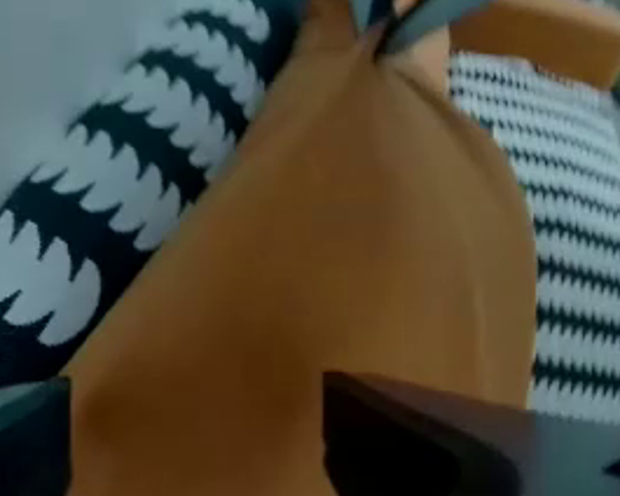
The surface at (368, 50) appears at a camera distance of 8.9 in.
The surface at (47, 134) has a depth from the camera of 6.1 in.
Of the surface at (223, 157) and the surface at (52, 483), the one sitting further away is the surface at (223, 157).
